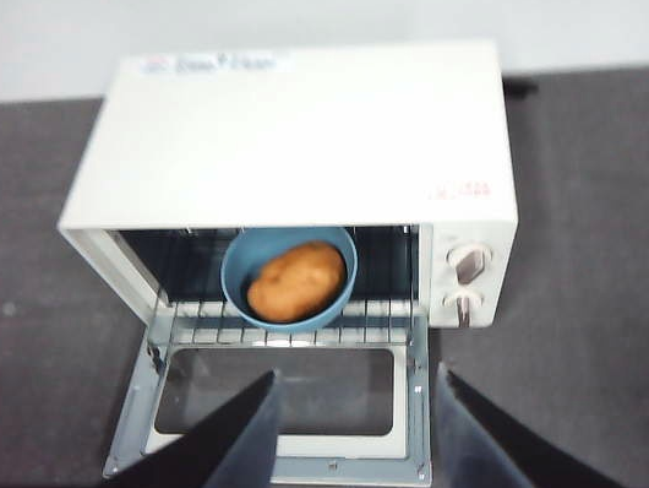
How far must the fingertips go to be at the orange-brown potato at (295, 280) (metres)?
Approximately 0.35 m
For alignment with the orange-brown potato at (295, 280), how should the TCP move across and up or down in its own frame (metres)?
Left 0.06 m / down 0.10 m
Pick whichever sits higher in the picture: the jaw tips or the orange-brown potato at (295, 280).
The orange-brown potato at (295, 280)
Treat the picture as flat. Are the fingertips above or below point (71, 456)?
Above
